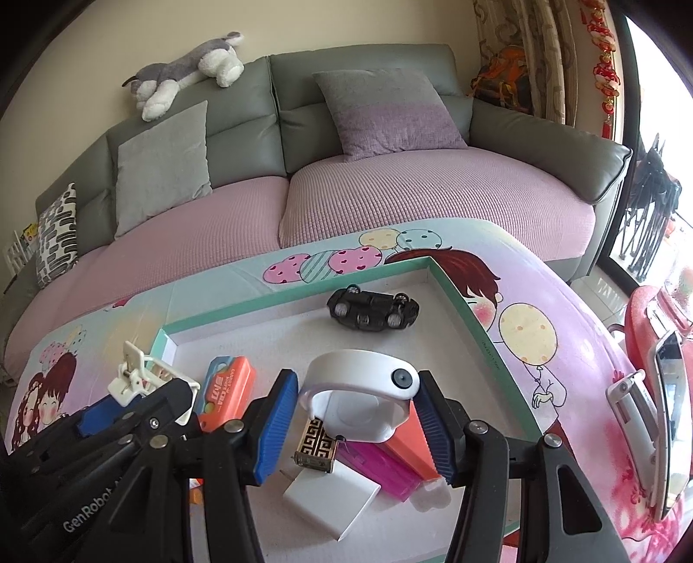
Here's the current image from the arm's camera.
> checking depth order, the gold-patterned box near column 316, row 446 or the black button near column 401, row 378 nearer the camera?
Looking at the gold-patterned box near column 316, row 446 and the black button near column 401, row 378, the camera sits closer to the black button.
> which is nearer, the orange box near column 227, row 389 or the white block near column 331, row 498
Of the two, the orange box near column 227, row 389 and the white block near column 331, row 498, the one nearest the camera is the white block.
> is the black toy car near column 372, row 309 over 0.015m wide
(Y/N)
Y.
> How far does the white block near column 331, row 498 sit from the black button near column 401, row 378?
Measured point to point, the black button near column 401, row 378 and the white block near column 331, row 498 are 0.082m apart.
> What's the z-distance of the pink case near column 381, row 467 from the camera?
The distance from the camera to the pink case near column 381, row 467 is 0.141m.
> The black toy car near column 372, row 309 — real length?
Based on the photo, the length of the black toy car near column 372, row 309 is estimated at 0.075m.
